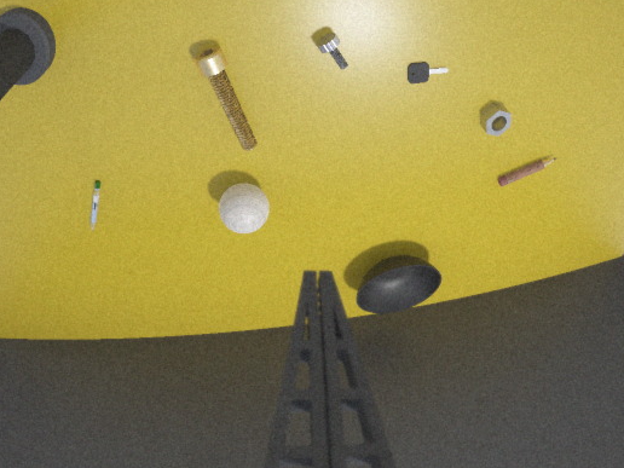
> Can you estimate how far the nut at (498, 122) is from the pencil at (94, 203)?
Options: 582 millimetres | 1105 millimetres | 2096 millimetres
582 millimetres
> Can you estimate how far the ball at (243, 208) is from the bowl at (397, 284)?
Options: 405 millimetres | 235 millimetres
405 millimetres
> Can you estimate how far the marker at (524, 172) is from the bolt at (330, 46)?
Options: 545 millimetres | 386 millimetres
386 millimetres
> Can you estimate how far the point at (394, 404) is from the key at (421, 71)?
Options: 623 millimetres | 1068 millimetres
623 millimetres
> Can you estimate how far the point at (484, 242) is from the point at (419, 97)?
Options: 672 millimetres | 383 millimetres | 218 millimetres
383 millimetres
> Can you estimate how far the point at (121, 339) is from the point at (444, 377)?
Options: 755 millimetres | 1245 millimetres
755 millimetres
> Can you tell how far the key at (421, 71) is from the camera?
Options: 217 millimetres | 400 millimetres
400 millimetres
> Measure how far the point at (5, 204) and the point at (282, 65) are from each other.
Options: 479 millimetres | 123 millimetres | 243 millimetres
479 millimetres
